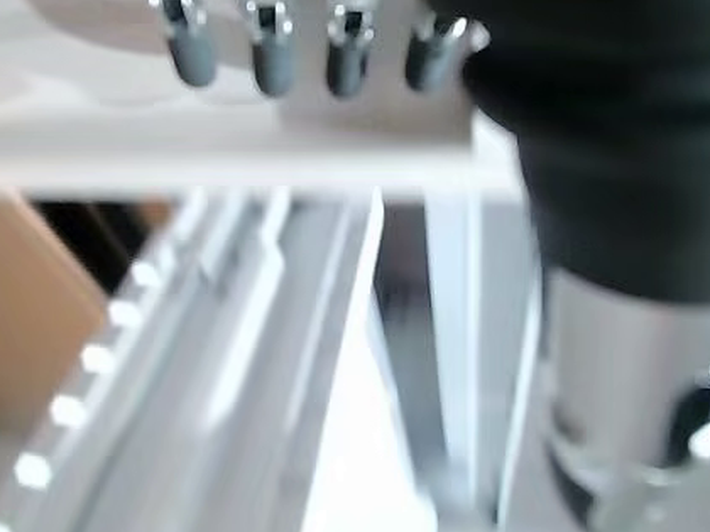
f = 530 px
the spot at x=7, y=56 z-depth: 239 millimeters
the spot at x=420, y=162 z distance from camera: 210 millimeters
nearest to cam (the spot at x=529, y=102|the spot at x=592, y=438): The spot at x=529, y=102
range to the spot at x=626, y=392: 86 millimeters
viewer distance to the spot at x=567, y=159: 65 millimeters
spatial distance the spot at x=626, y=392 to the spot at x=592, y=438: 15 millimeters
